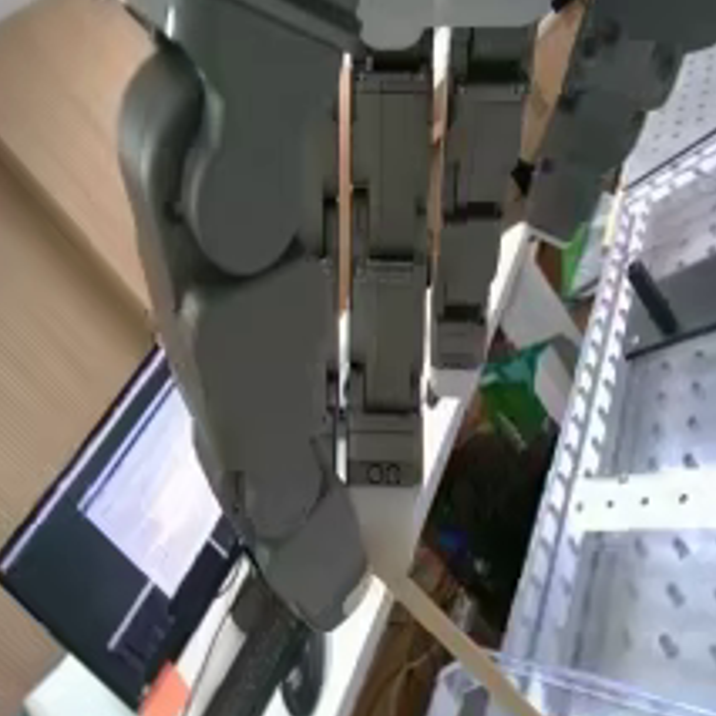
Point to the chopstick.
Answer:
(472, 660)

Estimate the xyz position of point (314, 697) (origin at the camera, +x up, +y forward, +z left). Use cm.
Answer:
(-32.2, 57.6, 5.5)

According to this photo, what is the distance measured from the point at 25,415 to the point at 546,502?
8.265ft

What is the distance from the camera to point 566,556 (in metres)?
0.339

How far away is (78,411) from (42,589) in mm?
1758

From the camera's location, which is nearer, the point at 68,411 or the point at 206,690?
the point at 206,690

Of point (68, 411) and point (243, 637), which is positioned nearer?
point (243, 637)

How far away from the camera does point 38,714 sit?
1674 mm

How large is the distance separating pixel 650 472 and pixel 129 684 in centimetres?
84.2

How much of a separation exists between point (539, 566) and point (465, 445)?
826 mm

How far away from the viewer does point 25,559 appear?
2.553 feet

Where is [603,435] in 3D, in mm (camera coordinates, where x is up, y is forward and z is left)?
(-48, 374, -202)

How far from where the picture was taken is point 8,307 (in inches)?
88.08

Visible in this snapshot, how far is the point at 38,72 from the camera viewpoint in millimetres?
2302

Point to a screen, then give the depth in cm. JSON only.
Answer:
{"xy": [142, 492], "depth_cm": 85.8}

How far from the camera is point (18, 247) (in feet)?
7.530

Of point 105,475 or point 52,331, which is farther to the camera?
point 52,331

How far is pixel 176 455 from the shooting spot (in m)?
0.889

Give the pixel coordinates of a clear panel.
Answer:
[630,714]

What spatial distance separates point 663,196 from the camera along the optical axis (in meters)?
0.509
